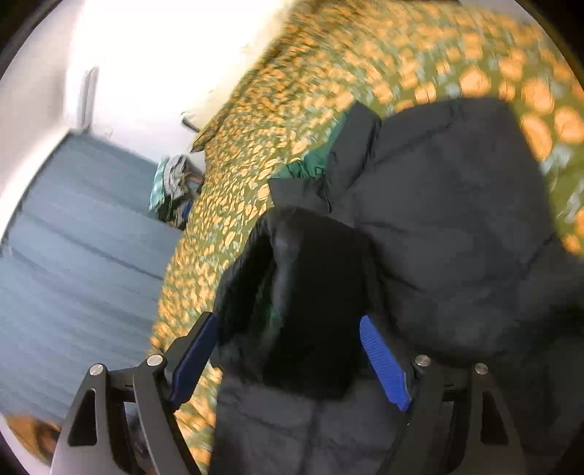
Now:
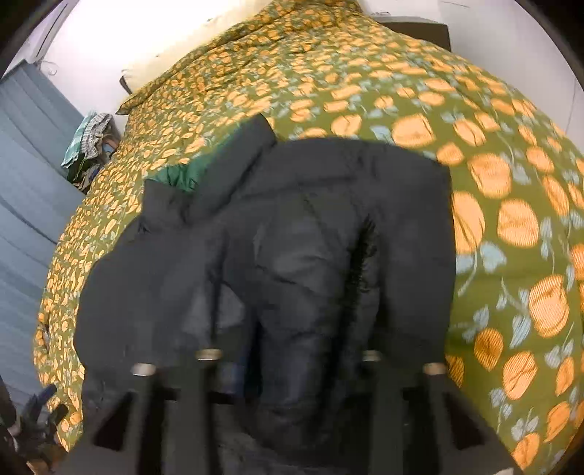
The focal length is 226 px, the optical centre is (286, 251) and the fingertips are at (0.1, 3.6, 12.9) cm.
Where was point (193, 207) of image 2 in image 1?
[331, 185]
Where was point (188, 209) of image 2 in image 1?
[324, 189]
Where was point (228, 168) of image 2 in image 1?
[353, 145]
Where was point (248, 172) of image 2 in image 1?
[371, 143]
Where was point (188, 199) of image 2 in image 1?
[320, 182]
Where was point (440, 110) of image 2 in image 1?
[484, 57]
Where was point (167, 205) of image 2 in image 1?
[302, 191]
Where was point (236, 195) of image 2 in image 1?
[368, 163]
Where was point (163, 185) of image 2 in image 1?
[289, 179]
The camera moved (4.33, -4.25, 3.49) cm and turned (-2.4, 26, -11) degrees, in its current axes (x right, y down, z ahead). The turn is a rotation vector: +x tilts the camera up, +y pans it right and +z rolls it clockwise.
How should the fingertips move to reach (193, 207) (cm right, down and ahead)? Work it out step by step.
In image 1: (331, 185)
Lens distortion: too large to triangulate
Depth by eye ≈ 19.5 cm
Right of the camera ≈ -8.6 cm
Down from the camera ≈ -4.0 cm
Offset = (right, down, depth) - fingertips = (-8.6, -4.0, 19.5) - (0.1, 3.6, 12.9) = (-8.7, -7.6, 6.6) cm
Would the fingertips close on that exact spot? no
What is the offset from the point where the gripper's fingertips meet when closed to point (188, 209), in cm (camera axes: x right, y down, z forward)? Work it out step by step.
In image 1: (324, 189)
Lens distortion: too large to triangulate
Depth by eye ≈ 20.0 cm
Right of the camera ≈ -9.4 cm
Down from the camera ≈ -4.0 cm
Offset = (right, down, depth) - fingertips = (-9.4, -4.0, 20.0) - (0.1, 3.6, 12.9) = (-9.5, -7.6, 7.1) cm
Would the fingertips close on that exact spot? no
